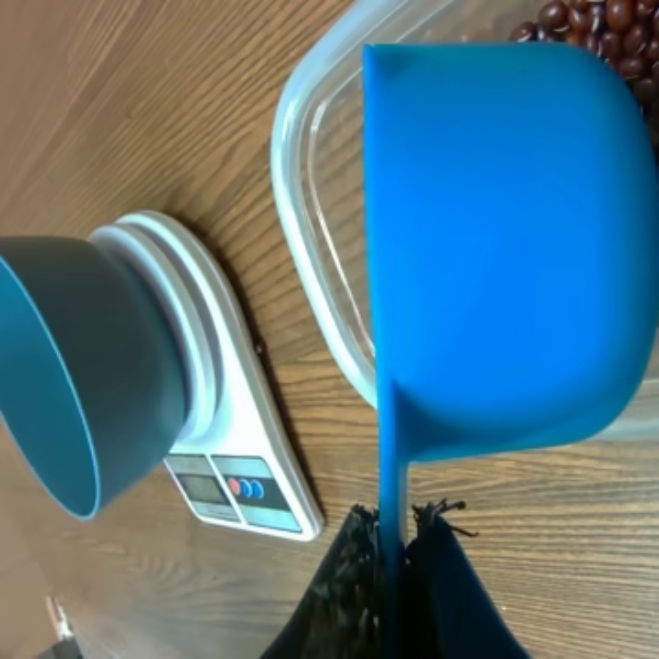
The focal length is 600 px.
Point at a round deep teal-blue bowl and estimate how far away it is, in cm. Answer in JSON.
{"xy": [74, 346], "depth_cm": 27.5}
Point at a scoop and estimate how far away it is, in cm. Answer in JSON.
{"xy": [513, 204], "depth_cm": 9.0}
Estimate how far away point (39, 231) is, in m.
0.528
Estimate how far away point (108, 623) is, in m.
0.801
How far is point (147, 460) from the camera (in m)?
0.324
